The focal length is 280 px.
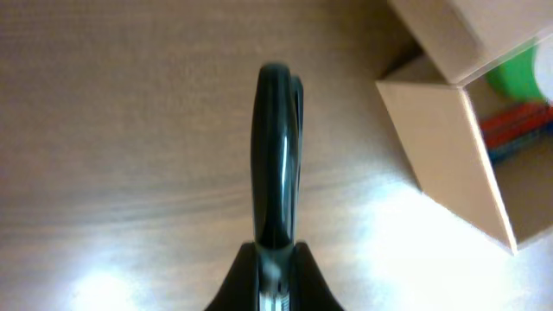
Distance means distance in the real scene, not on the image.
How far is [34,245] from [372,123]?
33.7cm

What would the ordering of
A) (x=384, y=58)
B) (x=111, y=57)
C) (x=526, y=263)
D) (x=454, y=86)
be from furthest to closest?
1. (x=526, y=263)
2. (x=384, y=58)
3. (x=111, y=57)
4. (x=454, y=86)

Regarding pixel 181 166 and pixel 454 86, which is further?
pixel 181 166

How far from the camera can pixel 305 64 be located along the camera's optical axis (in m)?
0.24

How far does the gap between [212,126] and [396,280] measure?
10.62 inches

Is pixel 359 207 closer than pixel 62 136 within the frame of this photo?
No

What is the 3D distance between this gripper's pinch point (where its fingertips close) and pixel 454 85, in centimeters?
14.6

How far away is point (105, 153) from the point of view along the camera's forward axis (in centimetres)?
24.3

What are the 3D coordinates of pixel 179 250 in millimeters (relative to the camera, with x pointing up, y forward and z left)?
(-95, 278, 98)

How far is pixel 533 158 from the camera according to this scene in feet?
0.87

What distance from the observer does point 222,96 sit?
24.2cm

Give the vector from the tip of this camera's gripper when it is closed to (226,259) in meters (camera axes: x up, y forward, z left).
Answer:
(-0.073, 0.192, 0.051)

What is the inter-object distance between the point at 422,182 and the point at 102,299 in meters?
0.35

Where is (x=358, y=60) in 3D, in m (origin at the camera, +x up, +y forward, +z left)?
(0.085, 0.247, -0.071)

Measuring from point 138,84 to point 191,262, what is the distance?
0.18 meters

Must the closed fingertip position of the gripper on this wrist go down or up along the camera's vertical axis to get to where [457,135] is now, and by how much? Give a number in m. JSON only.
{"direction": "up", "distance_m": 0.047}

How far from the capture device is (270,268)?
0.264 ft

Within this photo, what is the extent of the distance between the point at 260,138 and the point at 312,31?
19.4 centimetres

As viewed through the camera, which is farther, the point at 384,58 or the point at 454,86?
the point at 384,58

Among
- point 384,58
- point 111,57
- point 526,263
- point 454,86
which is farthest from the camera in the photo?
point 526,263

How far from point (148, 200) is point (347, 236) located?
0.20 m

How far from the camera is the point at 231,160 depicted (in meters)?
0.26

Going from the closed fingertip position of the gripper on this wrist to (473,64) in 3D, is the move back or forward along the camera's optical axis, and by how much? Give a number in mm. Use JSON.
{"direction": "forward", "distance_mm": 60}

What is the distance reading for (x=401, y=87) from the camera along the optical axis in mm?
218

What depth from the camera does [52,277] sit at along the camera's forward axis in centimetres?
27.0

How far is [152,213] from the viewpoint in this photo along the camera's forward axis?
0.866 ft

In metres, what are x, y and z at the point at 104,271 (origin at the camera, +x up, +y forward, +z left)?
(-0.114, 0.275, 0.171)
